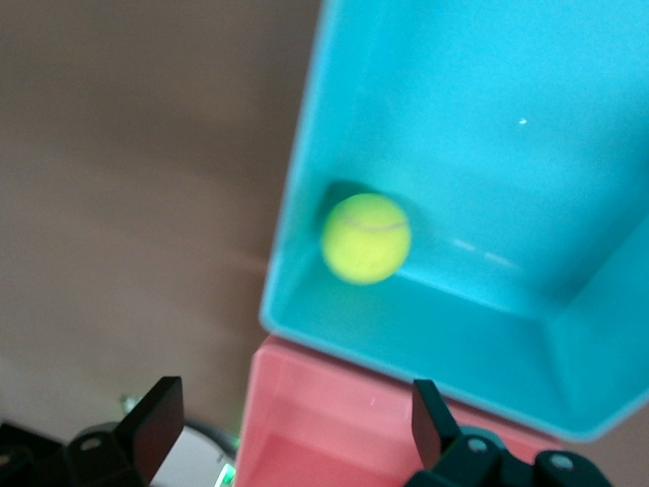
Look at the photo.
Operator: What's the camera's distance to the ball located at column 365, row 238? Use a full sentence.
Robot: The camera is separated from the ball located at column 365, row 238 by 266 mm.
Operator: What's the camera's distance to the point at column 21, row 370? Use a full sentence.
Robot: The camera is separated from the point at column 21, row 370 by 579 mm.
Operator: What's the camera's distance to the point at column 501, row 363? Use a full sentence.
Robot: The camera is separated from the point at column 501, row 363 by 293 mm.
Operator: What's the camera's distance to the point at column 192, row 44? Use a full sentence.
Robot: The camera is separated from the point at column 192, row 44 by 264 mm.
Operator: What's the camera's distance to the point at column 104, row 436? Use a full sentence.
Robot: The camera is separated from the point at column 104, row 436 by 109 mm.
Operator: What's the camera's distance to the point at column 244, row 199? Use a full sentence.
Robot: The camera is separated from the point at column 244, row 199 by 324 mm.
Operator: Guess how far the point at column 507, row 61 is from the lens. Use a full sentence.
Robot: The estimated depth of the point at column 507, row 61 from the camera is 232 mm.
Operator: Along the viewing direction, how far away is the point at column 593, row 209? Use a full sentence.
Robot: The camera is separated from the point at column 593, row 209 by 267 mm.
